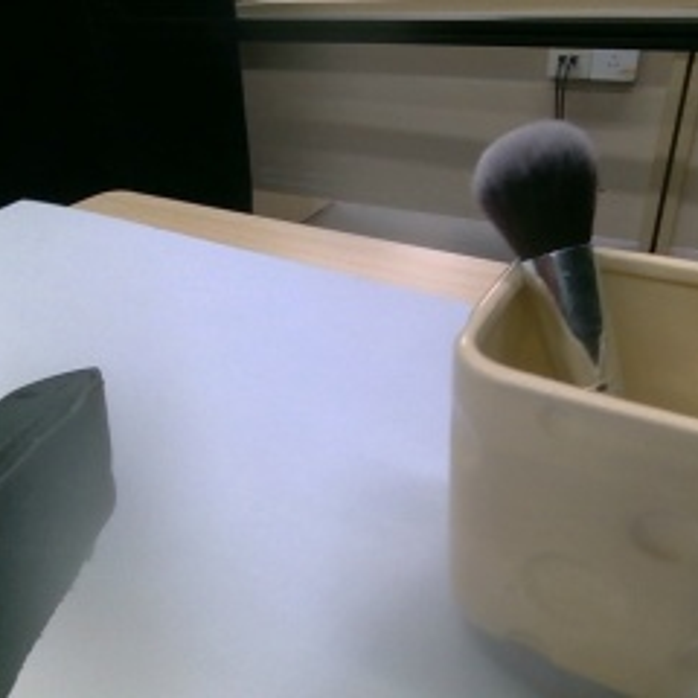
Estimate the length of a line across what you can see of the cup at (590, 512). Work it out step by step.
Actual span: about 12.6 cm
Opposite edges: (546, 653), (671, 260)
Span in pixels = sqrt((671 - 546)^2 + (653 - 260)^2) = 412 px
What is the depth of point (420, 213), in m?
1.632
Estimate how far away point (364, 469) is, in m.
0.278
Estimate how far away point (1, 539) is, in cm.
6.5
